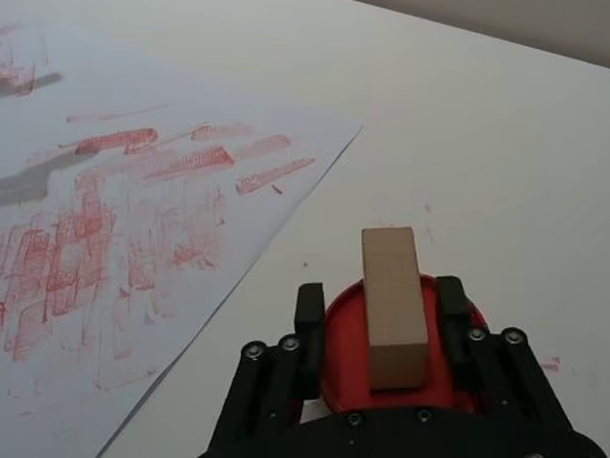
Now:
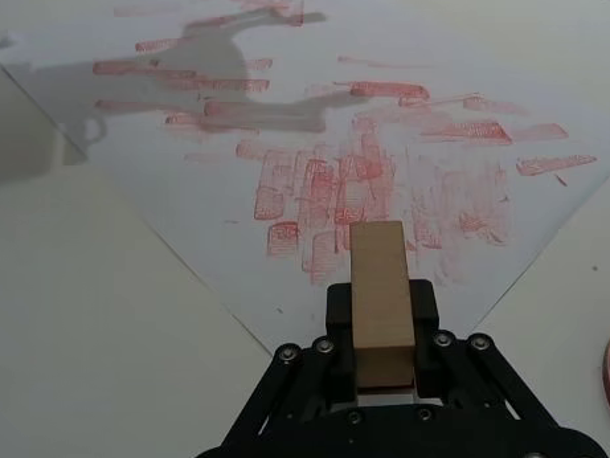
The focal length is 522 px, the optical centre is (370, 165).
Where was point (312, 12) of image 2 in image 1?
[46, 75]
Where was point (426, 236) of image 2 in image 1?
[141, 278]
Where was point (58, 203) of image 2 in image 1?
out of view
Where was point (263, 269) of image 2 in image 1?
out of view
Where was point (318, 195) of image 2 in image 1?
[30, 267]
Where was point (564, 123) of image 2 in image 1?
[288, 133]
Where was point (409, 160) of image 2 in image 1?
[130, 207]
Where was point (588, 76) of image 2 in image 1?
[316, 80]
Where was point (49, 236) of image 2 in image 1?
out of view
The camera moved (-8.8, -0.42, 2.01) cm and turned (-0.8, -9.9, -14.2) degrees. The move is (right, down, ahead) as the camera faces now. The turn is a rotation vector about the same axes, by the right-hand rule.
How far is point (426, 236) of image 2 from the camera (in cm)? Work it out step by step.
Same point in image 1: (141, 278)
Lens distortion: small
With the camera's turn undone = (141, 278) rotated by (0.8, 9.9, 14.2) degrees = (223, 219)
Disparity in x = 223 - 426 = -203 px
Pixels from centre = 223 - 370 = -147 px
Depth = (focal length · move right - pixels from centre · move ahead) / disparity = (522 · (-8.8) - (-147) · 2.01) / (-203) = (-4593.6 - (-295.47)) / (-203) = -4298.13 / (-203) = 21.2 cm
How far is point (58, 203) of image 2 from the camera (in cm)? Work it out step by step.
Same point in image 1: out of view, so can't triangulate
Depth ≈ 20.9 cm
